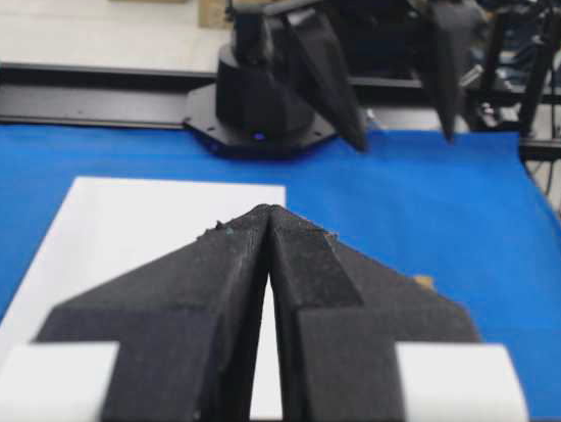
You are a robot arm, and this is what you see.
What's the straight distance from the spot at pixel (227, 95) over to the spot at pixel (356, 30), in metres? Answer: 0.352 m
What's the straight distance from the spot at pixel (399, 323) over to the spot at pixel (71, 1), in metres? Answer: 4.046 m
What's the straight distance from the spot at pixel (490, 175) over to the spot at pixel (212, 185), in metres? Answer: 0.315 m
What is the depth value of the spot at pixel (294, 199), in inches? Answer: 26.6 in
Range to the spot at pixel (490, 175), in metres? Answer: 0.743 m
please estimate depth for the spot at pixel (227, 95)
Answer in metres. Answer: 0.749 m
